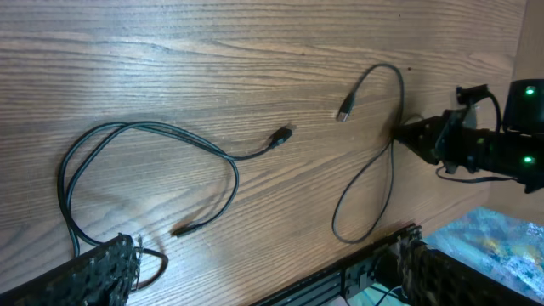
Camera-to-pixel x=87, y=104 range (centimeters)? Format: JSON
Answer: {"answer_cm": 25.2}
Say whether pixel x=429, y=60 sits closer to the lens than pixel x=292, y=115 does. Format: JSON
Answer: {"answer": false}
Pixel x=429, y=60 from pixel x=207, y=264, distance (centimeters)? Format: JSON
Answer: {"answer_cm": 52.9}
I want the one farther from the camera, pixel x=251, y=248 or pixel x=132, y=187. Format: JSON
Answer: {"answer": "pixel x=251, y=248"}
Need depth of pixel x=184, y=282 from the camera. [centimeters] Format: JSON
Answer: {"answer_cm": 34.4}
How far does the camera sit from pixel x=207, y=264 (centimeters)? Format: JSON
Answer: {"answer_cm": 35.7}
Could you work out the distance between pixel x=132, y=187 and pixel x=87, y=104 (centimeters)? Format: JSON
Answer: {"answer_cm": 9.1}
